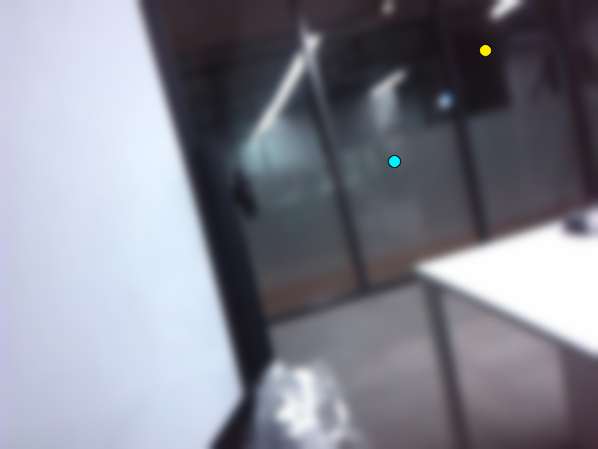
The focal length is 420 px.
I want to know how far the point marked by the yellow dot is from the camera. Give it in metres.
2.67 m
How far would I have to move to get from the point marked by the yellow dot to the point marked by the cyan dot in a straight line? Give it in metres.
0.87 m
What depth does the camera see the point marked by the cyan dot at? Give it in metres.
2.95 m
